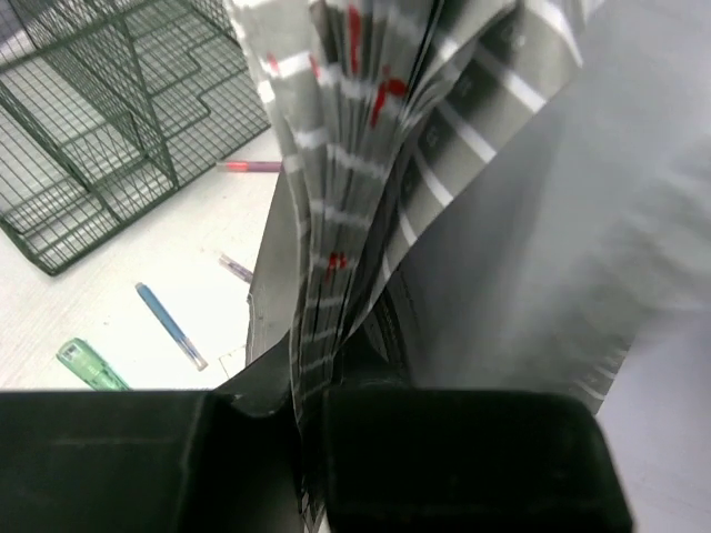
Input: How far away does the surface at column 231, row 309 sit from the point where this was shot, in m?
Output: 0.492 m.
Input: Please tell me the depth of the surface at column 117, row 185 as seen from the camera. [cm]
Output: 53.2 cm.
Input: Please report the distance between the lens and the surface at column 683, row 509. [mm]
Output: 471 mm.
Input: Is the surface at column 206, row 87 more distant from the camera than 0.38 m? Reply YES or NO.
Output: YES.
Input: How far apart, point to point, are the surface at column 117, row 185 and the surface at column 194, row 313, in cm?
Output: 19.5 cm.
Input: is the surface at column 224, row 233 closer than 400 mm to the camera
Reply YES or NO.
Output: NO.
